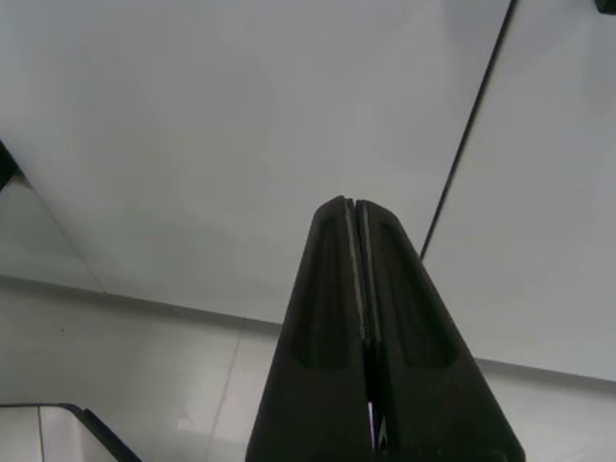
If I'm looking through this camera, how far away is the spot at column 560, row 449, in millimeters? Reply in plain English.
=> From the viewpoint of this photo, the spot at column 560, row 449 is 568 millimeters away.
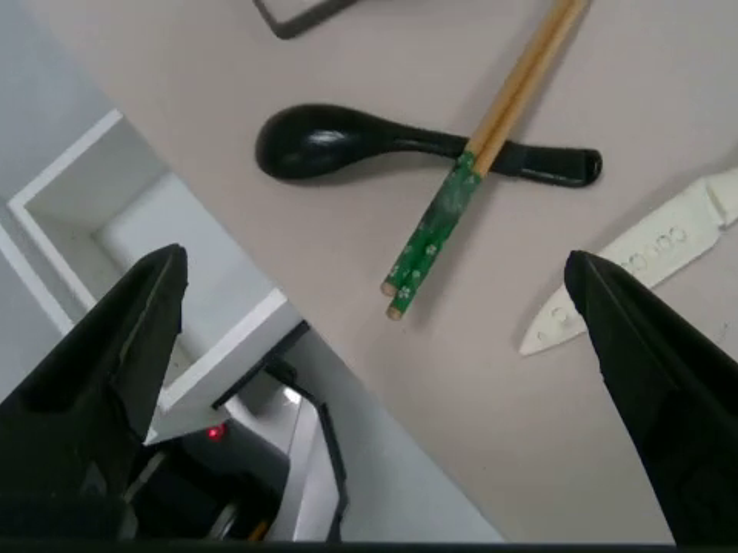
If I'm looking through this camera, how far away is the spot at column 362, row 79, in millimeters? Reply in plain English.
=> From the viewpoint of this photo, the spot at column 362, row 79 is 277 millimeters away.
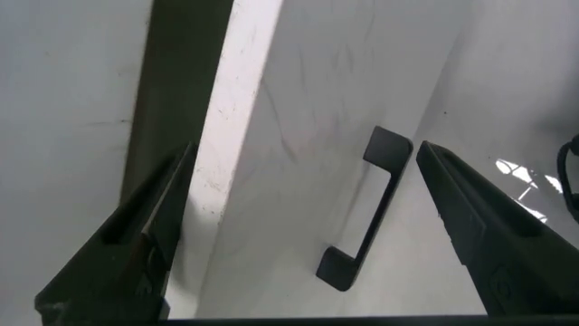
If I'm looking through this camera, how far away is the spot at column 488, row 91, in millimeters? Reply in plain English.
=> From the viewpoint of this photo, the spot at column 488, row 91 is 249 millimeters away.
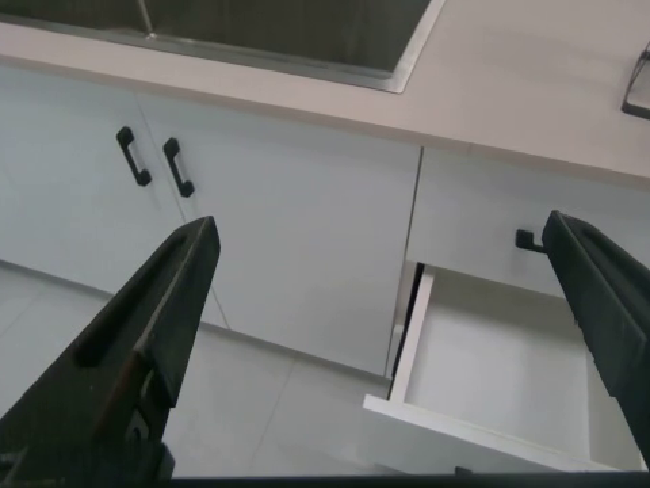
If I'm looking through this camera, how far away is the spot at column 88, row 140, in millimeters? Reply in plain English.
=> From the viewpoint of this photo, the spot at column 88, row 140 is 689 millimeters away.
